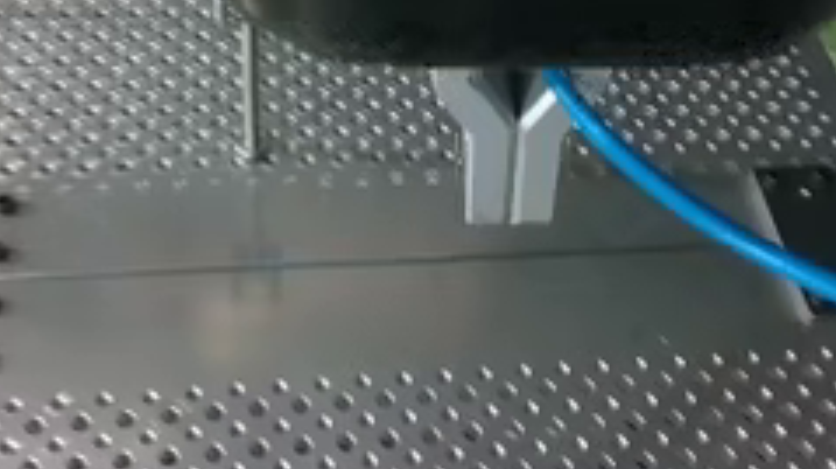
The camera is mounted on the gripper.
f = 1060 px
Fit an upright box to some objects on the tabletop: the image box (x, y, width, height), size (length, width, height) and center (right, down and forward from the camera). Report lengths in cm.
- metal rod: [241, 21, 21, 143], [2.9, 0.8, 7.4], [-9.0, -7.3, 57.2] cm

